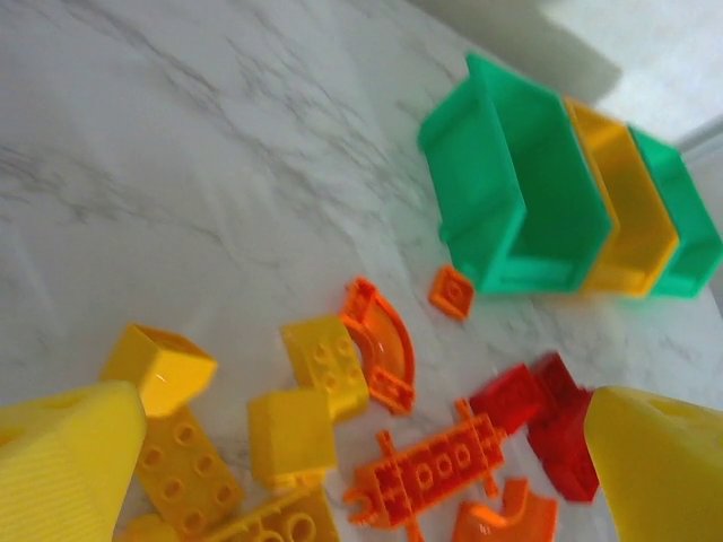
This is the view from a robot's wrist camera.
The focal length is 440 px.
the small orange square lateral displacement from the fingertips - Right 65 mm.
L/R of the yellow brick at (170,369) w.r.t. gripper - Left.
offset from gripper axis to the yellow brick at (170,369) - Left 81 mm / down 54 mm.
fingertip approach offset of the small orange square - 213 mm.
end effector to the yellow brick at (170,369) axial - 69 mm.
